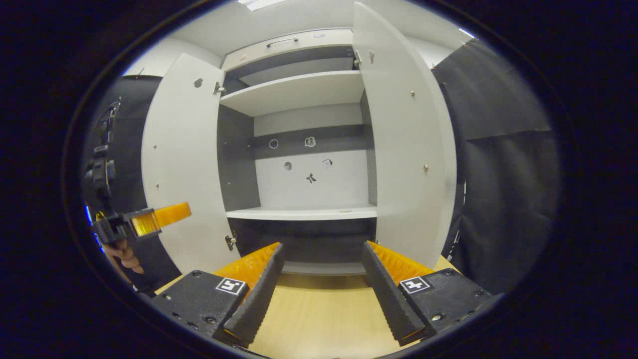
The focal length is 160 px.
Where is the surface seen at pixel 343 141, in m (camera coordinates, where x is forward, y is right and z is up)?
(0.560, 0.085, 0.171)

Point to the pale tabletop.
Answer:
(319, 319)

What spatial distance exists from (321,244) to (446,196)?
572 millimetres

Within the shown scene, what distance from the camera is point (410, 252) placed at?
17.0cm

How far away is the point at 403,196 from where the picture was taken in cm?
20.2

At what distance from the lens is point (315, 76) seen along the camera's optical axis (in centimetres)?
33.1

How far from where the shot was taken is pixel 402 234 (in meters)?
0.204

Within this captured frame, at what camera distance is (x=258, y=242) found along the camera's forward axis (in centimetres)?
56.9

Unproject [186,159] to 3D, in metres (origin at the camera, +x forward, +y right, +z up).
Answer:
(0.286, -0.329, 0.067)

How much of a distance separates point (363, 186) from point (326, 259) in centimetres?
33.2

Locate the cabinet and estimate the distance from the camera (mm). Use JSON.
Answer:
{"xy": [299, 144], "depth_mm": 584}

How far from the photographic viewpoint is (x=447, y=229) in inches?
4.27

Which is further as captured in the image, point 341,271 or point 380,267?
point 341,271

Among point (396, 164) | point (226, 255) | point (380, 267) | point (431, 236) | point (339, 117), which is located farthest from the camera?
point (339, 117)

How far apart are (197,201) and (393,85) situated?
491mm

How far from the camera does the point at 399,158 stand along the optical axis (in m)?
0.206

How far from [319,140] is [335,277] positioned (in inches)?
22.57

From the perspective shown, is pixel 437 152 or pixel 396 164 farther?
pixel 396 164

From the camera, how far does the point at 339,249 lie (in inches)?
22.19
